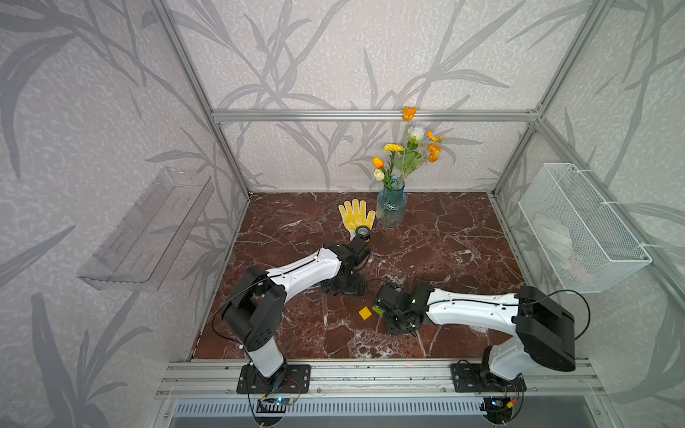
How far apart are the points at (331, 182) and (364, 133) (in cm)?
29.7
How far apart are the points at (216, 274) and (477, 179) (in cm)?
119.7
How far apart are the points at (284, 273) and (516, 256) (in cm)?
93.0
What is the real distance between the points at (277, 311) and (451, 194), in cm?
99.6
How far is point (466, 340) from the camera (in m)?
0.83
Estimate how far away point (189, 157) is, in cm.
87.9
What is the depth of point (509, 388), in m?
0.73
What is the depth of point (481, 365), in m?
0.68
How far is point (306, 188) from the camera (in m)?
1.27
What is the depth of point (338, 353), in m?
0.80
